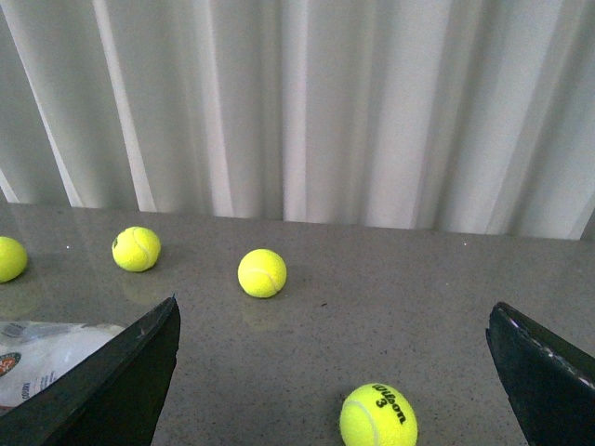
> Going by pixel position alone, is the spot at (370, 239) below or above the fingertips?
above
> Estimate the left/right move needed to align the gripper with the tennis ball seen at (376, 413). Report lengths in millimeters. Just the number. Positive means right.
+59
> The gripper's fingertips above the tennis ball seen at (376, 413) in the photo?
yes
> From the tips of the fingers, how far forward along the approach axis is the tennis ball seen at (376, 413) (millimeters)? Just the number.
116
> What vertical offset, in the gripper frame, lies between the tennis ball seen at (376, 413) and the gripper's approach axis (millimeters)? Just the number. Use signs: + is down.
+225
